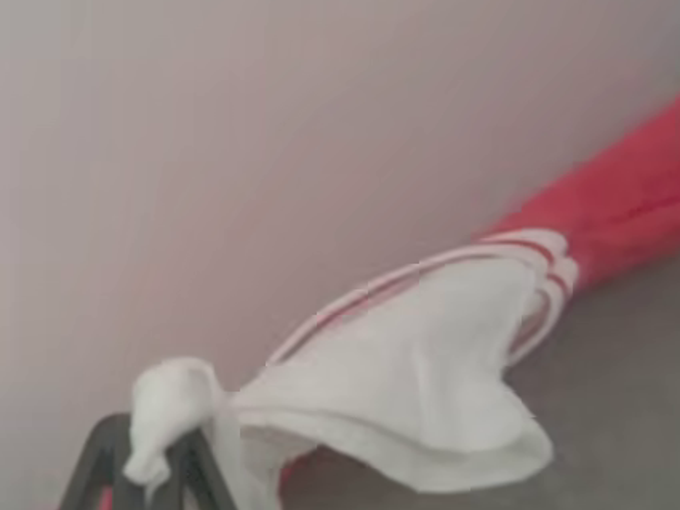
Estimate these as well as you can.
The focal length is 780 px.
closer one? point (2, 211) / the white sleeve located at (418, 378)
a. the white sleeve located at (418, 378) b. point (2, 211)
a.
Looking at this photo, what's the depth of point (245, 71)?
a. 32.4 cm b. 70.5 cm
a.
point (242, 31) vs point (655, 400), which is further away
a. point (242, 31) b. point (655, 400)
a.
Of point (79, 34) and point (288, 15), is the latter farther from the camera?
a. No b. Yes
b.
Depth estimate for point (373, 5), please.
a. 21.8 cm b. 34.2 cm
b.
